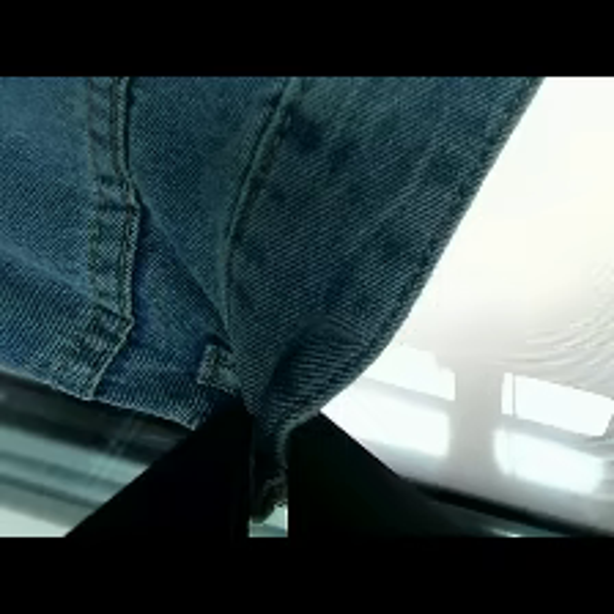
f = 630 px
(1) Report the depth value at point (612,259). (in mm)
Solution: 231 millimetres
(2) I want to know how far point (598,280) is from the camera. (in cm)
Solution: 23.6 centimetres
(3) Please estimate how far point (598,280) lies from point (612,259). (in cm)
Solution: 0.9 centimetres
